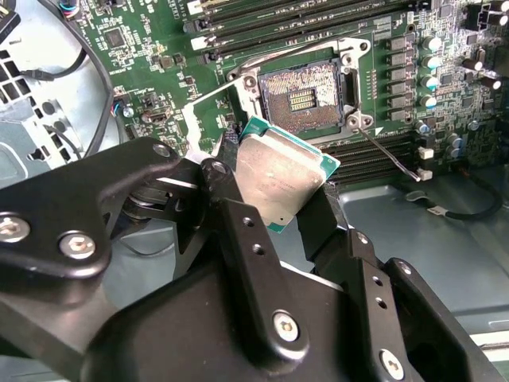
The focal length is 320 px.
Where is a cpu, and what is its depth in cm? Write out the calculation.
Pixel: (278, 179)
Endpoints: (240, 137), (308, 198)
Apparent span = sqrt((308 - 240)**2 + (198 - 137)**2) = 91 px
Real span ~ 4.3 cm
Distance from the camera = focal length * real span / apparent span = 320 * 4.3 / 91 = 15.1 cm
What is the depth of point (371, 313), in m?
0.078
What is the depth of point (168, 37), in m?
0.217
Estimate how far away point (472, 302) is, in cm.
17.8
